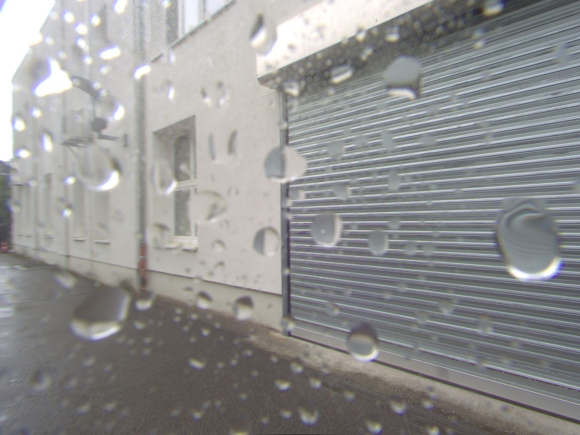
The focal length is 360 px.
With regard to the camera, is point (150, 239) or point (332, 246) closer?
point (332, 246)

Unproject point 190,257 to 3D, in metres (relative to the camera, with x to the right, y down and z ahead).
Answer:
(-1.80, 0.70, 6.49)

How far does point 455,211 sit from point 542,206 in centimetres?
65

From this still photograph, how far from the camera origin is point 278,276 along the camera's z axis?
4.81 m

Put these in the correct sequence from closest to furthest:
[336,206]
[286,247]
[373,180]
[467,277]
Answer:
1. [467,277]
2. [373,180]
3. [336,206]
4. [286,247]

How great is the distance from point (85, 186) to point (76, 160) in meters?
0.81

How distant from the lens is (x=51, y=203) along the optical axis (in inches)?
559

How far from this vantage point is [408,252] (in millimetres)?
3492

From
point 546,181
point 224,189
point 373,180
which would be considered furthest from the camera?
point 224,189

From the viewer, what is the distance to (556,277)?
8.68 ft

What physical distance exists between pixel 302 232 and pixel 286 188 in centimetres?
65

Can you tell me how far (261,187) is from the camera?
5076 mm

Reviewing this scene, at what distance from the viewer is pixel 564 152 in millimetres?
2680

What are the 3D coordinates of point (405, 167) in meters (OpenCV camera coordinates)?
(1.15, -0.48, 3.53)

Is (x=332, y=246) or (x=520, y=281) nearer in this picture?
(x=520, y=281)

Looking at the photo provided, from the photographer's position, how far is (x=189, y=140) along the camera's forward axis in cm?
790

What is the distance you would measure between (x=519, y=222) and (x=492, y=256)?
342mm

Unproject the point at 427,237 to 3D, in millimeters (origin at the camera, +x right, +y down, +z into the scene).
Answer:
(1319, 186, 3367)

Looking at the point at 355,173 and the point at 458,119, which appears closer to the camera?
the point at 458,119

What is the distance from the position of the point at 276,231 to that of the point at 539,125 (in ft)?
10.2

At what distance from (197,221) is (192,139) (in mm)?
1598

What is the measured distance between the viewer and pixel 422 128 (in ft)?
11.0

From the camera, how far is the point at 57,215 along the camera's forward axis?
42.3ft
